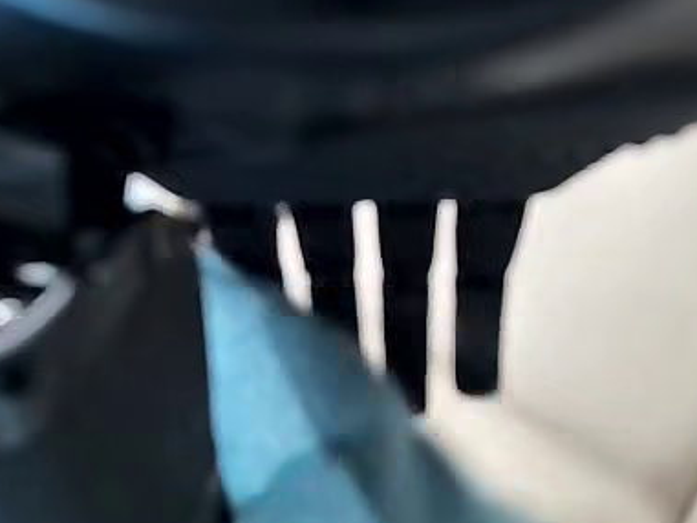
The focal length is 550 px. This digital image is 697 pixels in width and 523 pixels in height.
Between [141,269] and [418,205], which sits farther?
[418,205]

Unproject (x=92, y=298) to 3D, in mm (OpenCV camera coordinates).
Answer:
(-26, 4, 58)

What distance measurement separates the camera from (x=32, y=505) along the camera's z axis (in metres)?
0.06

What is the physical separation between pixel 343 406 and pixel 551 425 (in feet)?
0.87

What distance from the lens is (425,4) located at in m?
0.05

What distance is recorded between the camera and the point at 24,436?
5.5 centimetres

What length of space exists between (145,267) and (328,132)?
0.03 m

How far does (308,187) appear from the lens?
0.238ft

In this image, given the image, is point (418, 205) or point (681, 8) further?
point (418, 205)

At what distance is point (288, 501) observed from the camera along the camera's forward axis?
0.09 meters

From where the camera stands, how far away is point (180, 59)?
0.178 feet

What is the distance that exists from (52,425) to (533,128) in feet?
0.19

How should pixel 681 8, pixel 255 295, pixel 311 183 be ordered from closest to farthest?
1. pixel 681 8
2. pixel 311 183
3. pixel 255 295

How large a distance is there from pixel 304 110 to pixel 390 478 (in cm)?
6.3

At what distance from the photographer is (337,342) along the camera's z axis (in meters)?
0.10

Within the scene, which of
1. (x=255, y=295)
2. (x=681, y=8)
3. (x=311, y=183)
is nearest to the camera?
(x=681, y=8)

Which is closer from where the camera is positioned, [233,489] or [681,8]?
[681,8]

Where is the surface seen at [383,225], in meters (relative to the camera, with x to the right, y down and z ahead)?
(0.007, -0.007, 0.105)

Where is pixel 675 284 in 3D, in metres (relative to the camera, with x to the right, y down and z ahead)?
(0.199, 0.014, 0.320)

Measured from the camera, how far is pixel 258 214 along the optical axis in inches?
4.18

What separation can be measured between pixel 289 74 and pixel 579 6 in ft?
0.09

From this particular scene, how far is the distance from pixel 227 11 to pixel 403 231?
6.1cm

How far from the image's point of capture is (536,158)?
0.07 m
